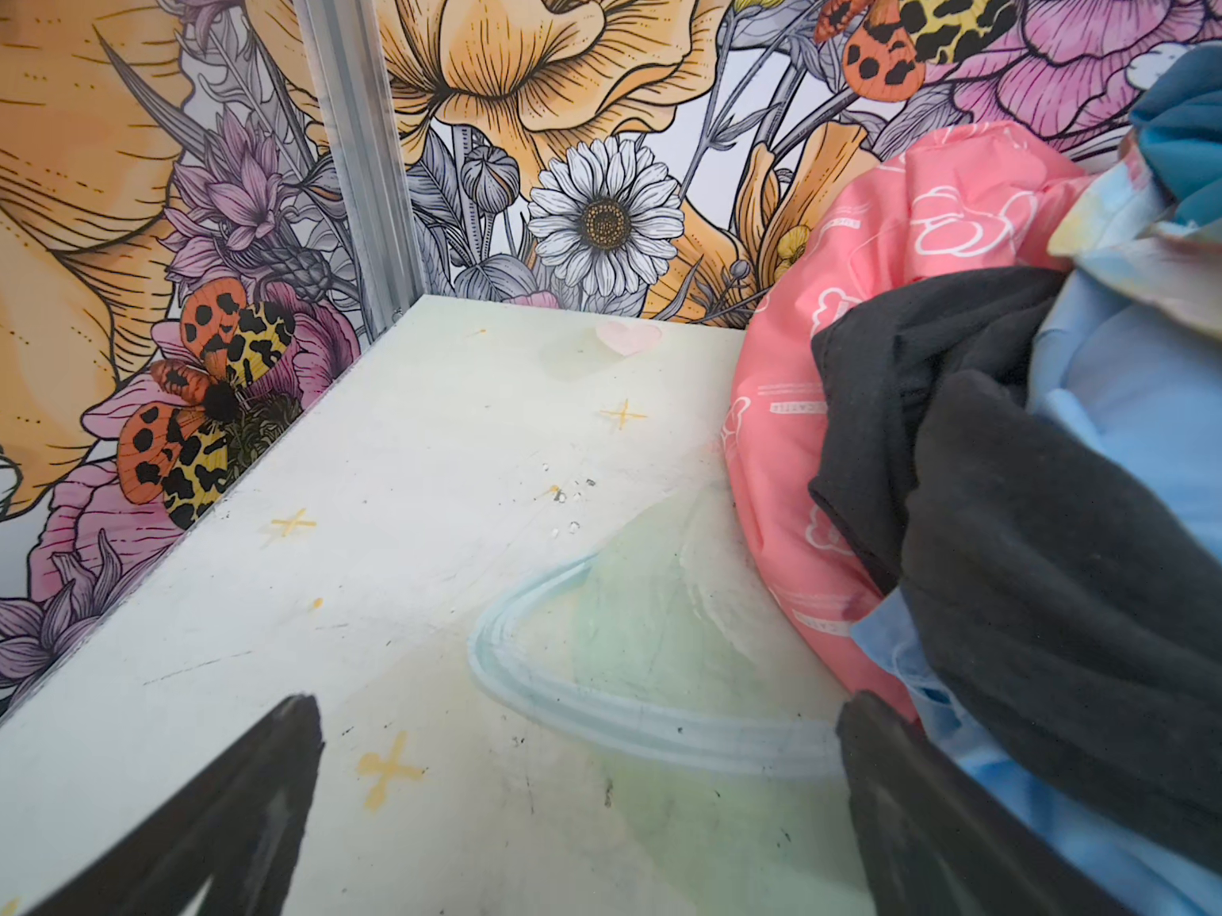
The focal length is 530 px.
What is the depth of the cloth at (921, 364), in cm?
20.1
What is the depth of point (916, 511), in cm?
14.1
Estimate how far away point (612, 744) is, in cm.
19.7
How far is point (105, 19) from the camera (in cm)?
25.2
